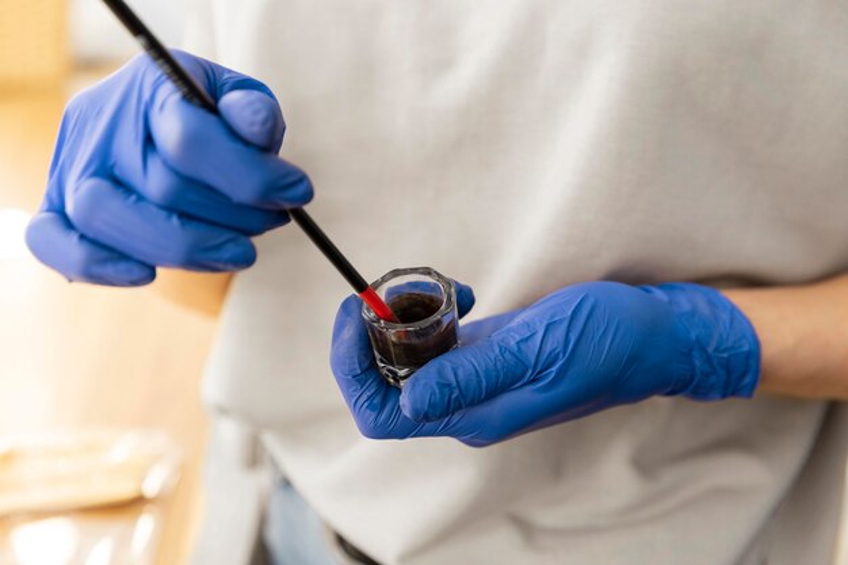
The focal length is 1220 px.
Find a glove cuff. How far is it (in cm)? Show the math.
Position in the image: (713, 344)
Opposite edges: (690, 283), (732, 396)
Apparent span = √((732 - 690)² + (396 - 283)²) = 121 px
Physical span ≈ 5.7 cm
Depth = focal length · physical span / apparent span = 1220 · 5.7 / 121 = 57.5 cm
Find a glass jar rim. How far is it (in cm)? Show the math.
Position in the image: (413, 271)
Opposite edges: (362, 310), (454, 286)
Apparent span = √((454 - 362)² + (310 - 286)²) = 95 px
Physical span ≈ 4.1 cm
Depth = focal length · physical span / apparent span = 1220 · 4.1 / 95 = 52.7 cm
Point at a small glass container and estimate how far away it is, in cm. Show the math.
Position in the image: (415, 323)
Opposite edges: (392, 384), (430, 268)
Apparent span = √((430 - 392)² + (384 - 268)²) = 122 px
Physical span ≈ 5.4 cm
Depth = focal length · physical span / apparent span = 1220 · 5.4 / 122 = 54.0 cm
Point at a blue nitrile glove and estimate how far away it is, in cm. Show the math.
Position in the image: (554, 363)
Opposite edges: (343, 392), (753, 331)
Apparent span = √((753 - 343)² + (392 - 331)²) = 415 px
Physical span ≈ 19.0 cm
Depth = focal length · physical span / apparent span = 1220 · 19.0 / 415 = 55.9 cm
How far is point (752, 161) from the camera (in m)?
0.57
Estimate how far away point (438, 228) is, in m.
0.59
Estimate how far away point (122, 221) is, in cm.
54.8
